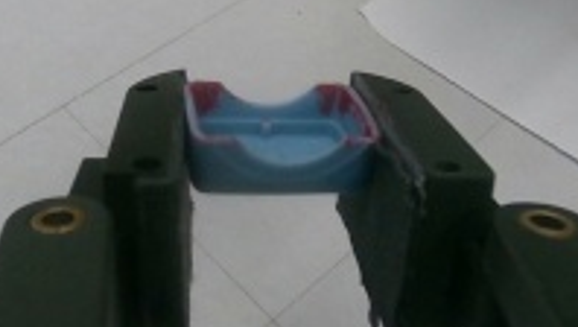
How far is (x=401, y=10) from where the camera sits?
222 mm

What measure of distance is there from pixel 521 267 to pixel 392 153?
0.03 meters

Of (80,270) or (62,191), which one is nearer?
(80,270)

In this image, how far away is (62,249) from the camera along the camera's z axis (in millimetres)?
70

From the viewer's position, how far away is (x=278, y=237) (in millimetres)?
166

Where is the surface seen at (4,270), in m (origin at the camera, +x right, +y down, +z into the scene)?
(-0.031, 0.012, 0.066)

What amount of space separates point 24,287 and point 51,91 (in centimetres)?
13.9

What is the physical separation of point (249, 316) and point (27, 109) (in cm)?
9.4

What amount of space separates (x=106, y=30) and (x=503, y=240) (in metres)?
0.17

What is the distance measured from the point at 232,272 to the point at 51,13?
0.12 meters

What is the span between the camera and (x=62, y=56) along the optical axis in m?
0.20

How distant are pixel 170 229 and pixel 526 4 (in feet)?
0.61

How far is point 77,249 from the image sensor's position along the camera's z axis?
0.231 feet

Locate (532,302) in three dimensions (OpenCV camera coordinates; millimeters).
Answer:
(26, 15, 70)

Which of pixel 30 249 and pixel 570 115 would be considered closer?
pixel 30 249

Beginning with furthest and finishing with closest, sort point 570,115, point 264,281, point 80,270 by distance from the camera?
point 570,115 → point 264,281 → point 80,270

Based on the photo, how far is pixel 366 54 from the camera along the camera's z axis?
209 mm

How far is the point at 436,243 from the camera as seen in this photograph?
0.281ft

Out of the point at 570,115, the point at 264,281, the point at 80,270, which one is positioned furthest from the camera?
the point at 570,115

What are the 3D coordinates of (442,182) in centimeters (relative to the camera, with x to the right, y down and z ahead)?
(1.9, 0.3, 8.3)

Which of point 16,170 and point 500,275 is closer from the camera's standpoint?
point 500,275

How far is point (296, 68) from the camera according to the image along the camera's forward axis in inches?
7.99

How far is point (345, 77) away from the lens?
0.20 metres
